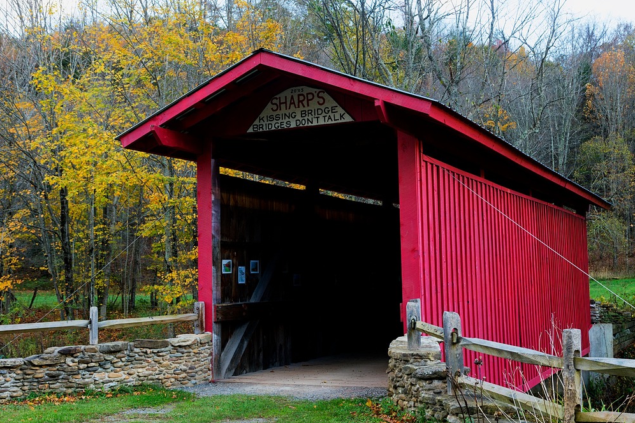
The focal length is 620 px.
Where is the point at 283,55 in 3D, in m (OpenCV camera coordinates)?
(-0.43, -1.99, 8.02)

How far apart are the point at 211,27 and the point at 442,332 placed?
37.3 feet

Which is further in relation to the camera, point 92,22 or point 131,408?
point 92,22

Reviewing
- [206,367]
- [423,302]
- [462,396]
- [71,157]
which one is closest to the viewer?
[462,396]

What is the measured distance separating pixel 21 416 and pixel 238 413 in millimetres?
2439

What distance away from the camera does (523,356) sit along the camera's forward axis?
15.2 feet

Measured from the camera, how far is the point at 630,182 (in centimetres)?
2851

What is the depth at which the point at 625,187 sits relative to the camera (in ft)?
92.8

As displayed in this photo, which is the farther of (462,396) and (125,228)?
(125,228)

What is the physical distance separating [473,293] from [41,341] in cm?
925

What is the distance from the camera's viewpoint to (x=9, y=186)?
61.0ft

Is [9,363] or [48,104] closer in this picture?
[9,363]

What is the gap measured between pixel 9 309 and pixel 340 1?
13.9 metres

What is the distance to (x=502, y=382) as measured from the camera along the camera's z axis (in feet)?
29.1

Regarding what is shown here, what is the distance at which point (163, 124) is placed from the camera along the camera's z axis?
9.01 m

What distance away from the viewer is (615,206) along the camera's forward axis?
27373 mm

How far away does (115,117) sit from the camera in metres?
14.6

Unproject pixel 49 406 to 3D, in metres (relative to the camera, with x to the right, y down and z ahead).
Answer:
(-3.31, 2.41, 7.84)

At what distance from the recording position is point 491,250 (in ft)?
30.1

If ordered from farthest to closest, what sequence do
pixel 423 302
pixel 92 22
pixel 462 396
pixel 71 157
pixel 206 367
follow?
1. pixel 92 22
2. pixel 71 157
3. pixel 206 367
4. pixel 423 302
5. pixel 462 396

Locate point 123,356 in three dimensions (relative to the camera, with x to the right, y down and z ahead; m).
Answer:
(-2.73, 2.04, 8.88)

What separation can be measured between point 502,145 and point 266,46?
9043 mm

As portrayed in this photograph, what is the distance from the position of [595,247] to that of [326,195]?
19.3 meters
